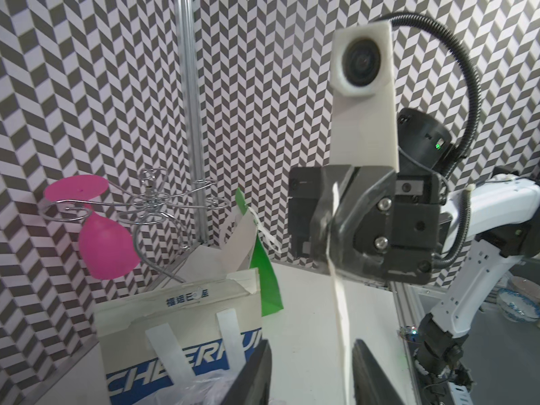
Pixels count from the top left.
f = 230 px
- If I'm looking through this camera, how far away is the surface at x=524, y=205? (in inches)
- About 10.4 inches.
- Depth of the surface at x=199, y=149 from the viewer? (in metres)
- About 0.769 metres.
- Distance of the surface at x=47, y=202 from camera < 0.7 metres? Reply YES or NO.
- YES.
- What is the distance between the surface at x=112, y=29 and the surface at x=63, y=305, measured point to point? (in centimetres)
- About 49.6 centimetres.
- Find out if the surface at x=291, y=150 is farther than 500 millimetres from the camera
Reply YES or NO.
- YES.
